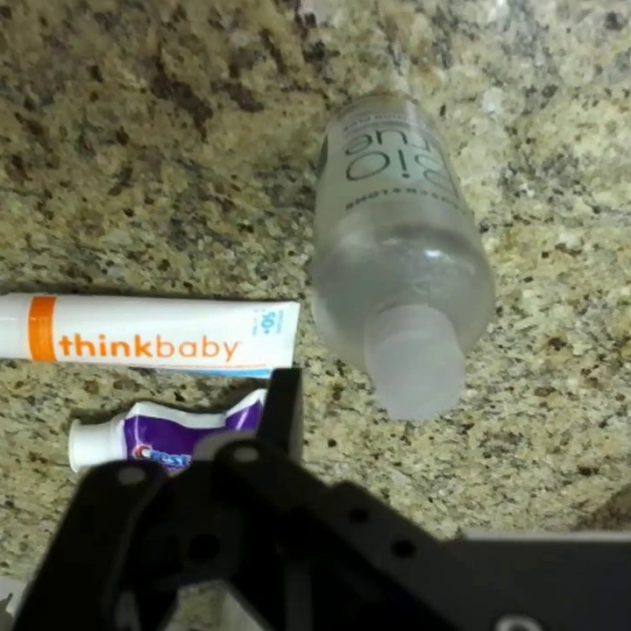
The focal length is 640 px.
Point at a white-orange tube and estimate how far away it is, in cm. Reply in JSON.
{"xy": [134, 338], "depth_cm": 32.9}
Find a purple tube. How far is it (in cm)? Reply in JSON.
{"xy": [163, 436], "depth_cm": 37.8}
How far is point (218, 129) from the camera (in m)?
0.290
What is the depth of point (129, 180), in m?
0.304
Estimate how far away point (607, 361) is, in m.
0.379
